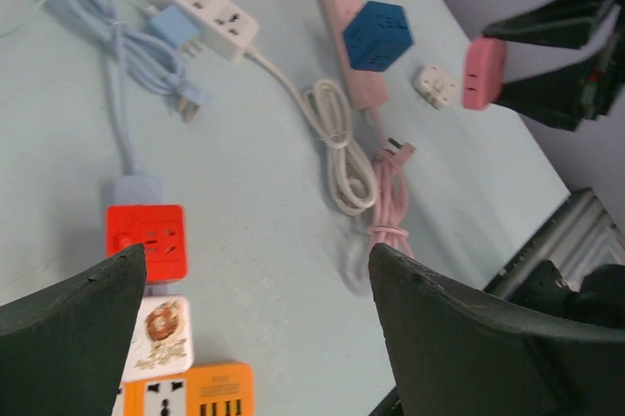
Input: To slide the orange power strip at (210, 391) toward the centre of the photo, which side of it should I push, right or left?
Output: left
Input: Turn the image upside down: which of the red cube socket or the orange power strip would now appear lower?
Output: the red cube socket
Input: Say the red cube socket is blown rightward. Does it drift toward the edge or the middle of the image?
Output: the middle
